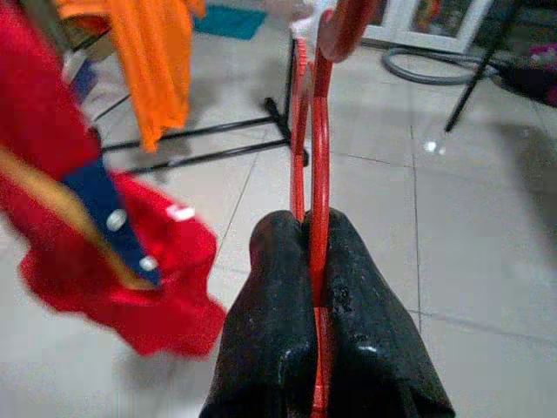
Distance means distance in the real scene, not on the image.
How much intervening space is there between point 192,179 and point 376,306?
1052mm

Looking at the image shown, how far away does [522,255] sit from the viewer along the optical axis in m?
0.933

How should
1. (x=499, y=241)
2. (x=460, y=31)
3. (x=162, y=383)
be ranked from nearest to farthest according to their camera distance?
(x=162, y=383) → (x=499, y=241) → (x=460, y=31)

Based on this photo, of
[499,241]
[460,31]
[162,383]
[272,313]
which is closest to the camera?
[272,313]

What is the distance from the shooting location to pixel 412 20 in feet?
4.709

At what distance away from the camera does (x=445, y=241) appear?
95.7cm

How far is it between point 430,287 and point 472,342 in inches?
5.78

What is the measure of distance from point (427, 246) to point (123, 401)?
0.811 metres

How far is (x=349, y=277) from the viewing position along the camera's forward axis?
0.066 m

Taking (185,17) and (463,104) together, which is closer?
(185,17)

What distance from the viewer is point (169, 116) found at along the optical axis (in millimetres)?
954

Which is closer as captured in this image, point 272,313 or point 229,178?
point 272,313

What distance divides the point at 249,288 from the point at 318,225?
0.063 feet

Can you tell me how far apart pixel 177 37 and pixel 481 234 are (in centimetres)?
97.5

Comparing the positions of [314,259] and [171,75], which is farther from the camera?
[171,75]

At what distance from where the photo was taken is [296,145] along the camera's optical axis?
181 mm

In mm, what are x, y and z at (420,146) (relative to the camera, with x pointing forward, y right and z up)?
(1182, 482, 200)

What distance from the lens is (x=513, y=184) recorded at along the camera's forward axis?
108.4cm

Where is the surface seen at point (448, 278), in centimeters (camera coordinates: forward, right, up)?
(89.5, 43.6, -18.4)

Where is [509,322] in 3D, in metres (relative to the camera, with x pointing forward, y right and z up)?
(0.833, 0.552, -0.277)

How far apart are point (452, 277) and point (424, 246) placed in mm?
102

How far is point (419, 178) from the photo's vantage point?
1.096 meters

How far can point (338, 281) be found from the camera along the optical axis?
6.6 centimetres
